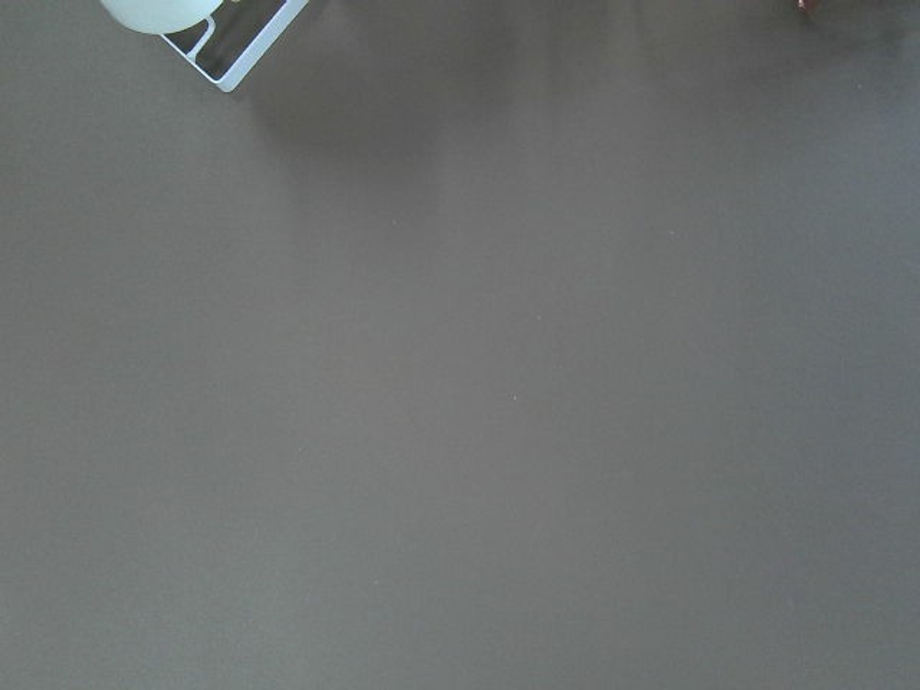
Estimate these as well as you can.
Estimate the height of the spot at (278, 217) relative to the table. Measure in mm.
0
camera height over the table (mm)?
352
